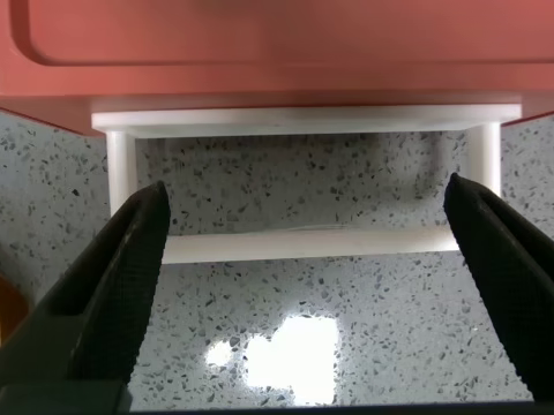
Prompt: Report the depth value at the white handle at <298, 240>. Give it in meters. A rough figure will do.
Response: 0.14 meters

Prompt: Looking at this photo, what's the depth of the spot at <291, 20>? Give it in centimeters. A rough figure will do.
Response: 11 centimeters

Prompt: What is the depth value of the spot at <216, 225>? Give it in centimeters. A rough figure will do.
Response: 18 centimeters

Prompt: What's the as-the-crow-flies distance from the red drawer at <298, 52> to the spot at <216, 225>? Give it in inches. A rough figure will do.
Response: 4 inches

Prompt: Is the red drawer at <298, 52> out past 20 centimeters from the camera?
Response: no

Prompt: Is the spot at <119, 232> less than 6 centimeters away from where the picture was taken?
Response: no

